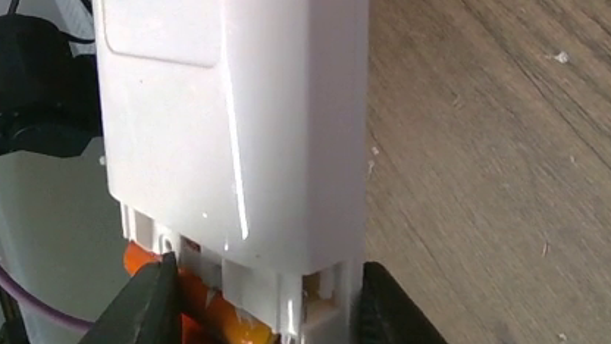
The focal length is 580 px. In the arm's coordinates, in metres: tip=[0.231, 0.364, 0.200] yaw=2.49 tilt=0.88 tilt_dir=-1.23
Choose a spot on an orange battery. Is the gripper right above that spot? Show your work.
Orange battery: pixel (222, 335)
Going straight down, the gripper lands at: (290, 295)
Gap right in the picture ≈ 0.002 m
Gap up in the picture ≈ -0.001 m
Picture right, in the arm's axes = (cos(yaw), sin(yaw)) = (cos(2.49), sin(2.49)) = (-0.795, 0.606)
Picture up, in the arm's axes = (-sin(yaw), cos(yaw)) = (-0.606, -0.795)
Move = gap right * picture right + gap up * picture up = 0.002 * (-0.795, 0.606) + (-0.001) * (-0.606, -0.795) = (-0.001, 0.002) m
Target = tip + move = (0.231, 0.364) + (-0.001, 0.002) = (0.230, 0.366) m
Length of the move = sqrt((-0.001)^2 + 0.002^2) = 0.002 m
Lined up (within 0.02 m)? 0.002 < 0.02, so yes
